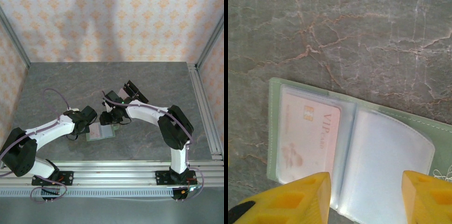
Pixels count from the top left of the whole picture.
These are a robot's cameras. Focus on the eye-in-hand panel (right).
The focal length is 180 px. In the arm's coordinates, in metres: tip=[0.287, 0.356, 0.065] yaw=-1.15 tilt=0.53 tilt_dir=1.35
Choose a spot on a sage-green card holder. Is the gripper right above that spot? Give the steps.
Sage-green card holder: pixel (447, 135)
Where the gripper would land: (388, 153)
Gap right in the image: about 0.037 m
Gap up in the image: about 0.014 m
Image right, in the arm's axes = (cos(yaw), sin(yaw)) = (cos(-1.15), sin(-1.15)) = (0.408, -0.913)
Image up, in the arm's axes = (-sin(yaw), cos(yaw)) = (0.913, 0.408)
Move = gap right * image right + gap up * image up = 0.037 * (0.408, -0.913) + 0.014 * (0.913, 0.408) = (0.028, -0.028) m
Goal = tip + move = (0.287, 0.356) + (0.028, -0.028) = (0.315, 0.328) m
Distance to move = sqrt(0.028^2 + (-0.028)^2) = 0.040 m
Lined up (within 0.02 m)? 0.040 >= 0.02, so no
